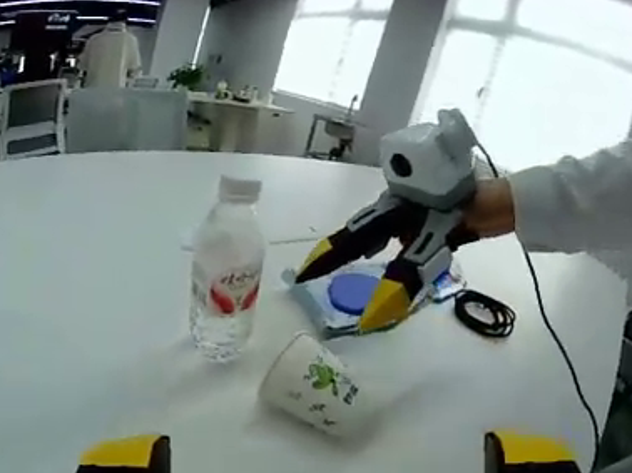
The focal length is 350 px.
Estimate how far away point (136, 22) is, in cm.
393.9
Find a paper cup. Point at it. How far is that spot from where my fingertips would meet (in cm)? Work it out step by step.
Where the fingertips would meet: pixel (321, 421), depth: about 12.4 cm
Paper cup: pixel (308, 383), depth: about 27.2 cm
Ahead = object depth - fingertip depth = 27.2 - 12.4 = 14.8 cm
Right of the fingertips: about -1.3 cm
Down from the fingertips: about 2.7 cm
Total distance = sqrt(ahead^2 + right^2 + down^2) = sqrt(14.8^2 + (-1.3)^2 + 2.7^2) = 15.1 cm
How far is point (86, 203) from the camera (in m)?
0.518
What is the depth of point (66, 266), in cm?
36.2
